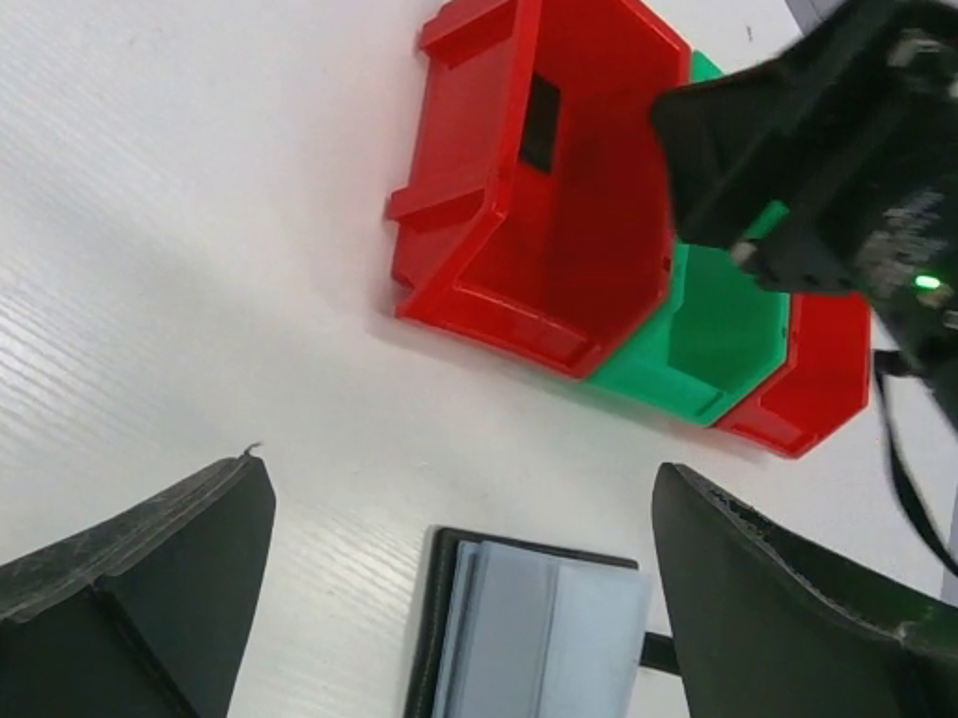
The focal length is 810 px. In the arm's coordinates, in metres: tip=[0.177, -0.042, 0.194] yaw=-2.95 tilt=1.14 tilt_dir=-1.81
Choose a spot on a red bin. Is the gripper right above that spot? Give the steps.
Red bin: at (574, 34)
Spot straight below the gripper: (123, 465)
Offset right in the image ≈ 0.200 m
Offset up in the image ≈ 0.218 m
Image right, in the arm's axes = (cos(yaw), sin(yaw)) = (cos(-2.95), sin(-2.95)) = (-0.982, -0.190)
Image up, in the arm's axes = (-sin(yaw), cos(yaw)) = (0.190, -0.982)
Move = offset right · image right + offset up · image up = 0.200 · (-0.982, -0.190) + 0.218 · (0.190, -0.982) = (-0.155, -0.252) m
New position = tip + move = (0.177, -0.042) + (-0.155, -0.252) = (0.022, -0.294) m
Length of the move = √((-0.155)² + (-0.252)²) = 0.296 m
Lined up (within 0.02 m)? 0.296 ≥ 0.02, so no
